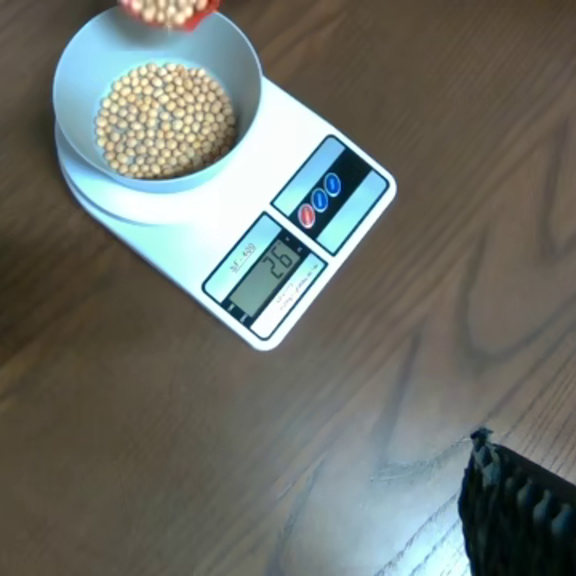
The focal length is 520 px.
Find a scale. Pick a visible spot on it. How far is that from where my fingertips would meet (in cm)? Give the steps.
Where the fingertips would meet: pixel (216, 472), depth ≈ 9.5 cm
Scale: pixel (248, 237), depth ≈ 34.2 cm
Ahead = object depth - fingertip depth = 34.2 - 9.5 = 24.7 cm
Right of the fingertips ≈ 1.8 cm
Down from the fingertips ≈ -6.7 cm
Total distance = √(ahead² + right² + down²) = √(24.7² + 1.8² + (-6.7)²) = 25.7 cm
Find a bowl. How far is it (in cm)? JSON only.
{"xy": [114, 45], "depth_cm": 32.3}
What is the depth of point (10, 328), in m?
0.350
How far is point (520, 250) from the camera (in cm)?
36.4
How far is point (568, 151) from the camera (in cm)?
38.2
